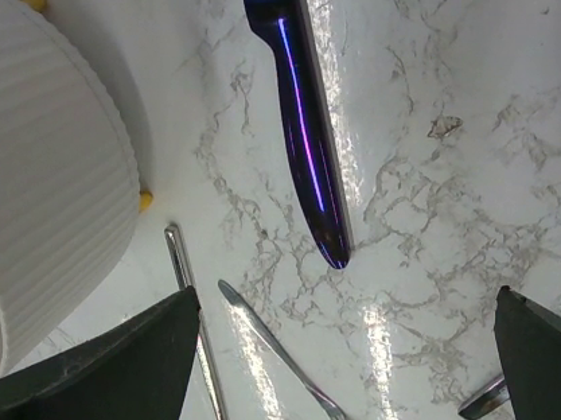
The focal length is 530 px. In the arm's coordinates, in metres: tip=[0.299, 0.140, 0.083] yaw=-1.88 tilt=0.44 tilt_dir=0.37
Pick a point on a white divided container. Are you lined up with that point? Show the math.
White divided container: at (32, 175)
Spot straight below the gripper: (396, 193)
Gap right in the image: about -0.103 m
Gap up in the image: about 0.026 m
Image right, in the arm's axes = (cos(yaw), sin(yaw)) = (cos(-1.88), sin(-1.88)) = (-0.304, -0.953)
Image up, in the arm's axes = (-sin(yaw), cos(yaw)) = (0.953, -0.304)
Move = gap right * image right + gap up * image up = -0.103 * (-0.304, -0.953) + 0.026 * (0.953, -0.304) = (0.056, 0.090) m
New position = tip + move = (0.299, 0.140) + (0.056, 0.090) = (0.355, 0.230) m
Length of the move = sqrt(0.056^2 + 0.090^2) = 0.106 m
Lined up (within 0.02 m)? 0.106 >= 0.02, so no
